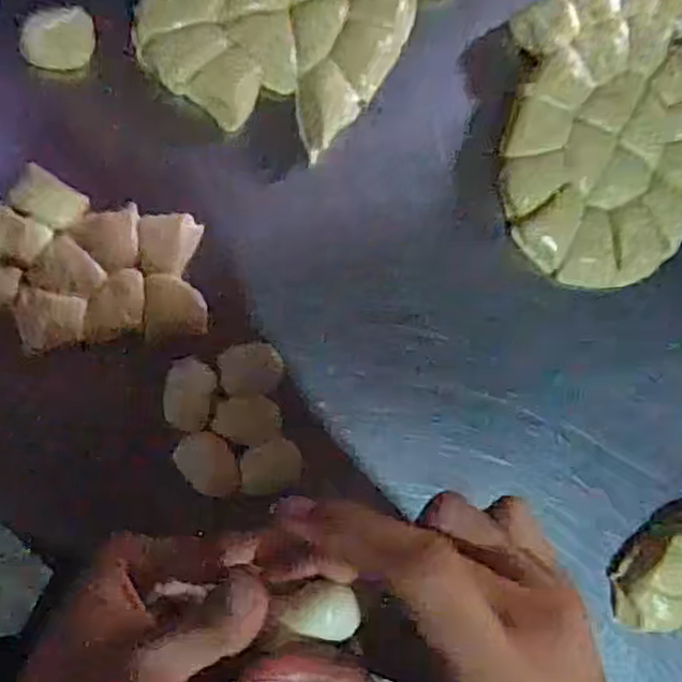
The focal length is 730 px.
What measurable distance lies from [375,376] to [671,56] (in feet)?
0.944

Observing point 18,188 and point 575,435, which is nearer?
point 18,188

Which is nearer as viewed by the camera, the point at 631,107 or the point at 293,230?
the point at 293,230

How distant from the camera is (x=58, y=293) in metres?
0.439

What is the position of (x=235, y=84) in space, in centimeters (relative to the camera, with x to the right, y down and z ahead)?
(-7.1, -15.9, 49.5)

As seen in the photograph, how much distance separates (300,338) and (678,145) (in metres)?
0.286

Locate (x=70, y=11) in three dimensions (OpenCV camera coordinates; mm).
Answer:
(-167, -197, 465)

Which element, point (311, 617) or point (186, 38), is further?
point (186, 38)

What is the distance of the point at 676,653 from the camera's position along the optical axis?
0.525 m

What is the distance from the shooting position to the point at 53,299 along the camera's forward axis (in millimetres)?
439

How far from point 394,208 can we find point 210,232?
0.122 metres

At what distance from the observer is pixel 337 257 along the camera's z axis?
498mm

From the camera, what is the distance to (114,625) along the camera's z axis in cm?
24.3

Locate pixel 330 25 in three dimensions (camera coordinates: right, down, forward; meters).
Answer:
(-0.012, -0.193, 0.508)

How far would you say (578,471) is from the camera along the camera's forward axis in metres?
0.535

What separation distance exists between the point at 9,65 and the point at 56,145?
1.98 inches

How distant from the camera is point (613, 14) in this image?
0.555 m

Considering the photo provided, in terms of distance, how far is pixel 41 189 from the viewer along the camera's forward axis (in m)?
0.448

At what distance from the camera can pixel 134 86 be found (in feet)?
1.575

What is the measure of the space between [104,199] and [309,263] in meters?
0.136

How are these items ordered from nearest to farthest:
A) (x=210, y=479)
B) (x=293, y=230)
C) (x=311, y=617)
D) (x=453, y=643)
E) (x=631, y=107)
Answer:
(x=453, y=643) < (x=311, y=617) < (x=210, y=479) < (x=293, y=230) < (x=631, y=107)

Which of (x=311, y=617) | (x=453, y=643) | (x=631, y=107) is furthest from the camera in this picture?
(x=631, y=107)

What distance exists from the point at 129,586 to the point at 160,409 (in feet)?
0.665
